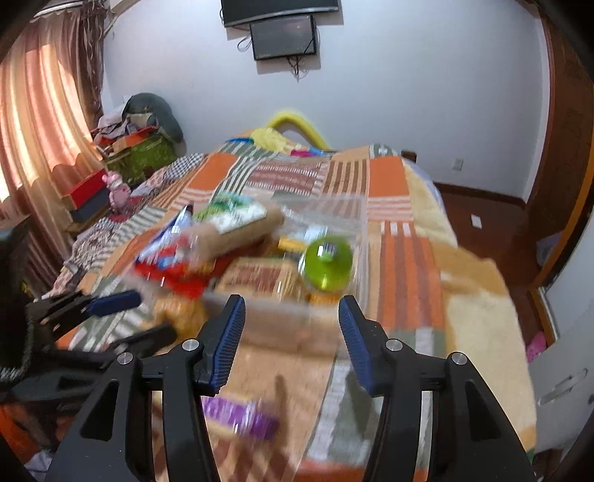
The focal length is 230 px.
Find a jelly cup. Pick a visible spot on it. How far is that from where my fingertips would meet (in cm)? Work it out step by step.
Where the fingertips would meet: pixel (292, 309), depth ≈ 12.9 cm
Jelly cup: pixel (329, 263), depth ≈ 18.9 cm
Forward = object depth - fingertip depth = 18.9 - 12.9 = 6.0 cm
Right of the fingertips ≈ 3.1 cm
Down from the fingertips ≈ -2.2 cm
Straight-line distance = √(forward² + right² + down²) = √(6.0² + 3.1² + (-2.2)²) = 7.1 cm
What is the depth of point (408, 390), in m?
0.051
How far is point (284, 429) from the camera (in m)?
0.134
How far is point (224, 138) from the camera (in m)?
1.551
